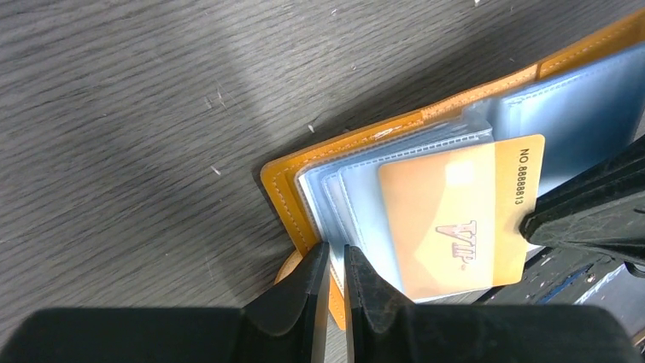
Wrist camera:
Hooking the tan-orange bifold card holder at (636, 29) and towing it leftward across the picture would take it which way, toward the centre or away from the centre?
toward the centre

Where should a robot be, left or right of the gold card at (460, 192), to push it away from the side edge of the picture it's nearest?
right

